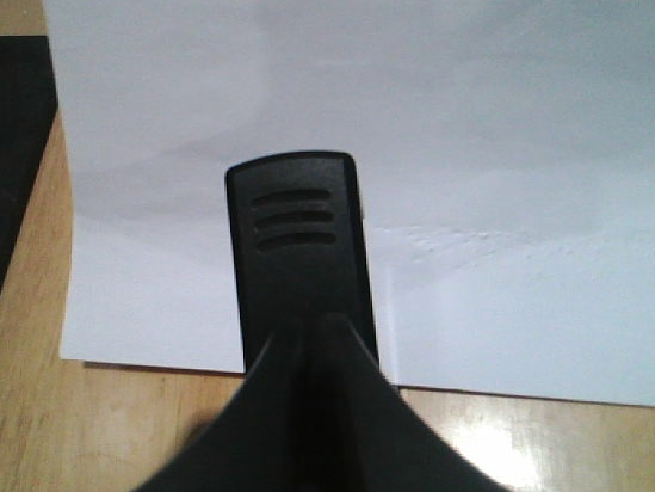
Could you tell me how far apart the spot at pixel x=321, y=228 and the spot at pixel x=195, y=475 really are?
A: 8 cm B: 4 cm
A: 8 cm
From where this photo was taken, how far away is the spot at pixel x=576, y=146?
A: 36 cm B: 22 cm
B: 22 cm
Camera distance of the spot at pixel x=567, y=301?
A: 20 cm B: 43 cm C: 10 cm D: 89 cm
A: 20 cm
